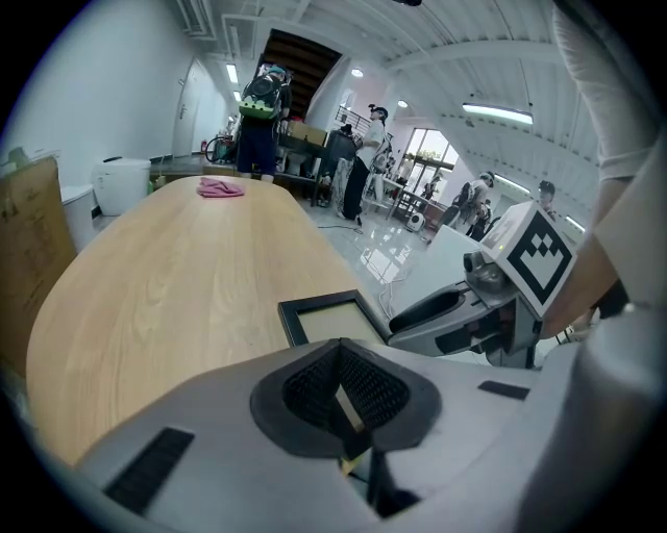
Please report the distance between the lens and the spot at pixel (240, 346). (Unit: cm) A rough figure will do. Digits only.
12

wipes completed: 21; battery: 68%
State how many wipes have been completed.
21 wipes

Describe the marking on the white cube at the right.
black diamond with a white pixelated shape

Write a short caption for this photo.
Gripper view over a wooden table in a busy workspace

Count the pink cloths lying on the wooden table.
There is one pink cloth on the table.

